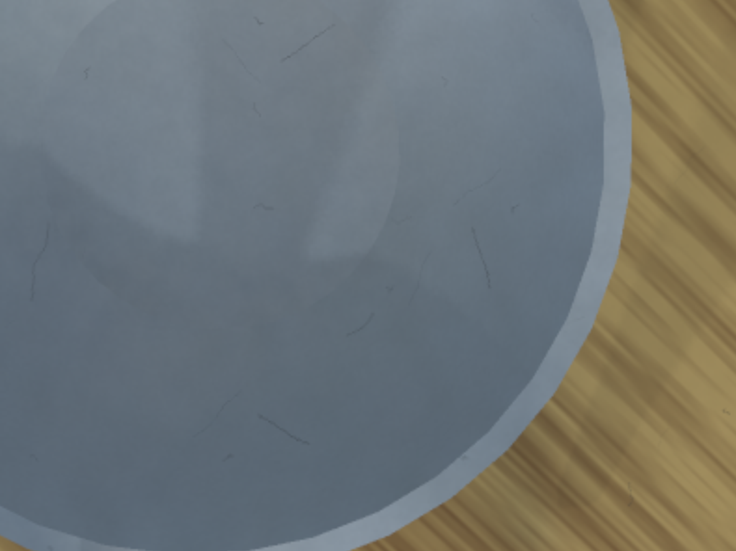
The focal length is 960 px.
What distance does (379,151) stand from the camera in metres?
0.130

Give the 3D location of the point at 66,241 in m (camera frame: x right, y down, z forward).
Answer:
(-0.041, -0.005, 0.129)

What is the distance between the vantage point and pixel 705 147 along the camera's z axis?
0.136 metres

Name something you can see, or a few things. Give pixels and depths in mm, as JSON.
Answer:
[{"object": "bowl", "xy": [189, 162], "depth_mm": 129}]

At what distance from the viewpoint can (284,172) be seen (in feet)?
0.426

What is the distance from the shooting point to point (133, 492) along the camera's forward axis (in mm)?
115

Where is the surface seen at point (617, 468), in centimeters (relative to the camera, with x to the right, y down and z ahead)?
(3.7, 2.8, 14.2)

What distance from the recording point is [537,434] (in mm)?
141

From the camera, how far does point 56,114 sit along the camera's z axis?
0.417 ft

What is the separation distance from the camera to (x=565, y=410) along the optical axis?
14.1 cm

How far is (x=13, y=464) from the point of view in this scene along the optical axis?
0.365 feet
